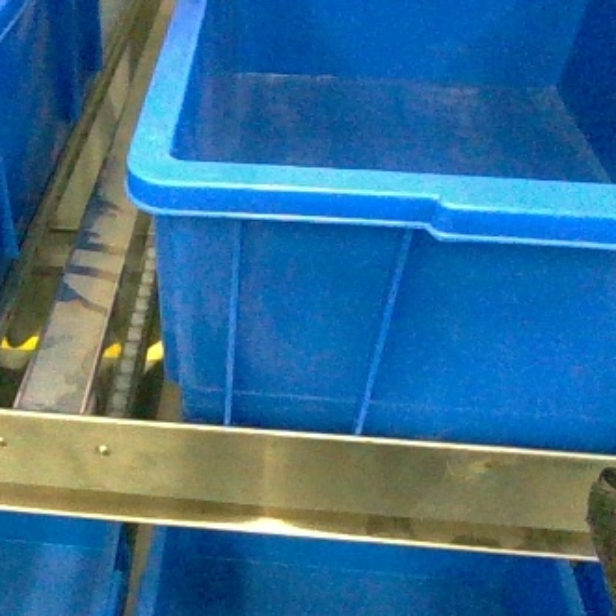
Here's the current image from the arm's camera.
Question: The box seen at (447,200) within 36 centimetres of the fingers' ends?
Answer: yep

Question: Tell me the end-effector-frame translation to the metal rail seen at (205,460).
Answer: 0.7 centimetres left; 16.7 centimetres down; 19.8 centimetres forward

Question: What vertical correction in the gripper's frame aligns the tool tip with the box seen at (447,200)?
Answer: 2.5 centimetres down

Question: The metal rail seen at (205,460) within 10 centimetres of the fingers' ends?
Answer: nope

